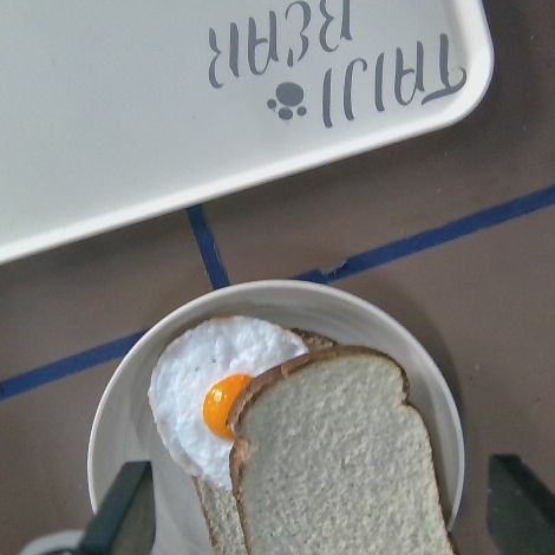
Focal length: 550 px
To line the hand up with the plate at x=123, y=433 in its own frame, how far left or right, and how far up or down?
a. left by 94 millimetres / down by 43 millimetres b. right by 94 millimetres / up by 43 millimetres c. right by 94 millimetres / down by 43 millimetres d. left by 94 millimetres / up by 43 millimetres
a.

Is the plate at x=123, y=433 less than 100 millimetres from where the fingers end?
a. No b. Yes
a.

